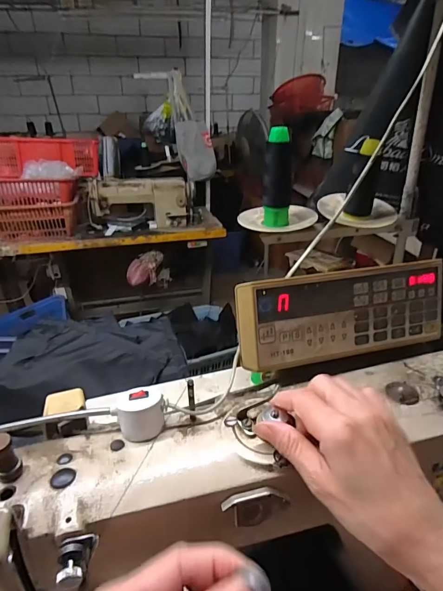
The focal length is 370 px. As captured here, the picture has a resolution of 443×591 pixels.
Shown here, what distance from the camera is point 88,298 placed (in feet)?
6.269

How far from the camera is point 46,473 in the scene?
26.3 centimetres

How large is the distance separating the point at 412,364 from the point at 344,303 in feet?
0.312

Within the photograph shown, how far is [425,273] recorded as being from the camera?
0.375 meters

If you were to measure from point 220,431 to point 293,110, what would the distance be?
2467mm

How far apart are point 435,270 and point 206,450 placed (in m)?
0.292

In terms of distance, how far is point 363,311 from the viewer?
363 mm

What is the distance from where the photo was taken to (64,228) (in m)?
1.485

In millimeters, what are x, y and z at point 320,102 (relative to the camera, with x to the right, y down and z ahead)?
(680, -1324, 2506)

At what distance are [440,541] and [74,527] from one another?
0.218 meters

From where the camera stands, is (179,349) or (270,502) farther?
(179,349)

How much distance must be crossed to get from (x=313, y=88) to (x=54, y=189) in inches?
74.47

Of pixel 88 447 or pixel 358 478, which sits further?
pixel 88 447

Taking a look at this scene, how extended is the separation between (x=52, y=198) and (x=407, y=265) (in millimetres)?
1389

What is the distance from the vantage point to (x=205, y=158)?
169.3 centimetres

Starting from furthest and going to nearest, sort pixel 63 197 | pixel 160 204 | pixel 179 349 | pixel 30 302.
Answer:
pixel 30 302, pixel 160 204, pixel 63 197, pixel 179 349

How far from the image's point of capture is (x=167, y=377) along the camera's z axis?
2.706 feet

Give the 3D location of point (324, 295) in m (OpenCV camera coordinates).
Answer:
(0.099, 0.000, 0.349)

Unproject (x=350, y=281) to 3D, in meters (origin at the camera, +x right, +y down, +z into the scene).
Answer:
(0.125, -0.014, 0.354)

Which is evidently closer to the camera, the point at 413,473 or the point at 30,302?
the point at 413,473

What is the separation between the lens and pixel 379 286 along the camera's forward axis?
36.4cm

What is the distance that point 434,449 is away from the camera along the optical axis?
303 millimetres

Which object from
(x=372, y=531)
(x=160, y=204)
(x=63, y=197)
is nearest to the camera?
(x=372, y=531)
